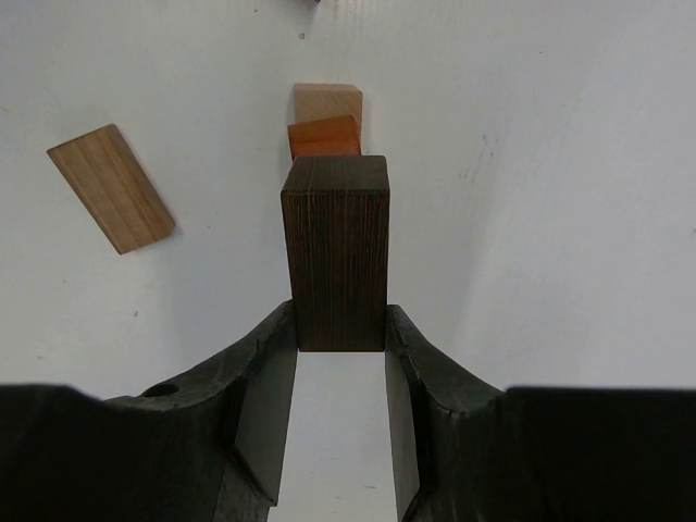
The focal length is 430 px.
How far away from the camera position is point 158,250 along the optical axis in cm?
24.0

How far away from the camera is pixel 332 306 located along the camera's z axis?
13.8 centimetres

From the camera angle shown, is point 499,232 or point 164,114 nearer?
point 164,114

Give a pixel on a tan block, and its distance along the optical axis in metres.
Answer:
(326,101), 0.189 metres

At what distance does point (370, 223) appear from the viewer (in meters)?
0.122

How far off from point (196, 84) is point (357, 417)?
0.248 m

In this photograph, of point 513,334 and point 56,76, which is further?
point 513,334

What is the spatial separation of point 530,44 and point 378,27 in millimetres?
79

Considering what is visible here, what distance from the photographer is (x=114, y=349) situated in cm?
26.7

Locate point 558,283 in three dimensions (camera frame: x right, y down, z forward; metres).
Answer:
(0.137, 0.017, 0.289)

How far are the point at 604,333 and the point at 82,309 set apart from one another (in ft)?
1.163

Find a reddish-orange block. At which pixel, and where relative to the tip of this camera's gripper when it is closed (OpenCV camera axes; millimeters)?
(322,136), offset (-10, -72, 38)

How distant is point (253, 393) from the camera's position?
0.085m

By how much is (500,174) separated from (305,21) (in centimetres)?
13.3

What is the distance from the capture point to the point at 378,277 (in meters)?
0.133

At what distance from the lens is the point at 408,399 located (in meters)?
0.077

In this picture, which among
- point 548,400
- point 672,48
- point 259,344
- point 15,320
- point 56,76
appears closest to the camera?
point 548,400

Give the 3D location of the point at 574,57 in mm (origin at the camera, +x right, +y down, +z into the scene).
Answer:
(114, -106, 221)

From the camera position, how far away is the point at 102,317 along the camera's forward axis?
0.836 feet

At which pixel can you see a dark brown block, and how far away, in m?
(338, 250), 0.127 m
